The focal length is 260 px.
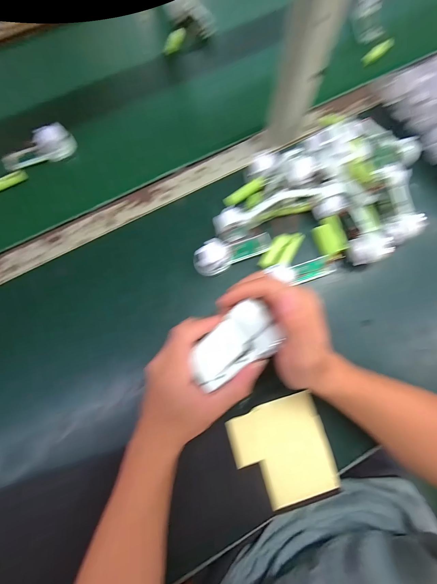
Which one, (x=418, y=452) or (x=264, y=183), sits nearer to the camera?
(x=418, y=452)

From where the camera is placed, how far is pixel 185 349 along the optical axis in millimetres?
234

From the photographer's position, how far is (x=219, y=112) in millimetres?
560

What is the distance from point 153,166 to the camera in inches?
22.58

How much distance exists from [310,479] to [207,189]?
1.483ft

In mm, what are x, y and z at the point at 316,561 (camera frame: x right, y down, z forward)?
(110, 304, 295)

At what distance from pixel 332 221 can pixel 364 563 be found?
38.1 centimetres

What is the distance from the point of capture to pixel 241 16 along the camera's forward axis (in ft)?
1.498

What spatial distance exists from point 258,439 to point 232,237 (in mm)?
245

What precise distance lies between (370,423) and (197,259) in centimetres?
26.0

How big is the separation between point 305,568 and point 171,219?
50.4 cm

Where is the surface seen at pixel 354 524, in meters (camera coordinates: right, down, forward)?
(0.185, 0.316, 0.356)

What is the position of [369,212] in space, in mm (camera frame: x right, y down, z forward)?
(197, -103, 342)

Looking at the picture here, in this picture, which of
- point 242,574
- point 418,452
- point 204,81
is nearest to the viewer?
point 418,452

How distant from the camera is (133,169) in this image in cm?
55.6

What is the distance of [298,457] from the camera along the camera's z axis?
0.298 metres

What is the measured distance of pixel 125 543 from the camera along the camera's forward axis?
0.769 feet

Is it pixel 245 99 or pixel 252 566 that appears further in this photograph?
pixel 245 99

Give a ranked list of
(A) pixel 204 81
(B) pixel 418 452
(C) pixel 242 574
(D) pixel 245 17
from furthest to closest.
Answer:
(A) pixel 204 81
(D) pixel 245 17
(C) pixel 242 574
(B) pixel 418 452

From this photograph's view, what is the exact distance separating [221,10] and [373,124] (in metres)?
0.334

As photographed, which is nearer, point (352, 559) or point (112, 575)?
point (112, 575)

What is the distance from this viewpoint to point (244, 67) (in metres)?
0.511

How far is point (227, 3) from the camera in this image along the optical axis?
0.446 meters
